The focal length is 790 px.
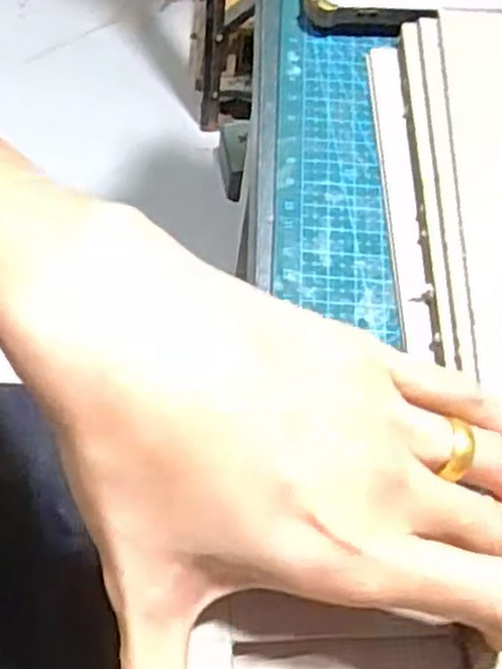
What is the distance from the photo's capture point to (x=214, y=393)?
188mm

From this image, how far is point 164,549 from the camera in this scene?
202 millimetres

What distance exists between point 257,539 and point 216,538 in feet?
0.033

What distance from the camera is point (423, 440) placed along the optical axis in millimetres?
221

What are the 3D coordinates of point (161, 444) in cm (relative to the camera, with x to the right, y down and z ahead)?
(-2.2, 2.6, 19.0)

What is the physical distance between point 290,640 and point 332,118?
0.193 m

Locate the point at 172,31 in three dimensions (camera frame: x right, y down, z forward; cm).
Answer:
(-13.4, -51.1, 130.4)

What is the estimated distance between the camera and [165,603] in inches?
8.16

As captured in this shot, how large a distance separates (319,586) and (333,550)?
0.011 metres

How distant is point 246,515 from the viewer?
195mm

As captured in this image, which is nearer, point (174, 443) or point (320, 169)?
point (174, 443)

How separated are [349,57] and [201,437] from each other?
7.92 inches

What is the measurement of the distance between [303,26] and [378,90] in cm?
4.4

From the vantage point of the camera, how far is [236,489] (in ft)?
0.633

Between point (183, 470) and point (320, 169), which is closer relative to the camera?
point (183, 470)

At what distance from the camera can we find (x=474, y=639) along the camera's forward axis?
242 millimetres

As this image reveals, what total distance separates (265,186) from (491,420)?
12.4cm

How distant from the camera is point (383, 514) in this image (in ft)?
0.668

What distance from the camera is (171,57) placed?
130.4 centimetres

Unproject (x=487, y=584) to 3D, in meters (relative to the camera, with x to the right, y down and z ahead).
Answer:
(0.057, 0.061, 0.202)

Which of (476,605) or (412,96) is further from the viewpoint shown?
(412,96)
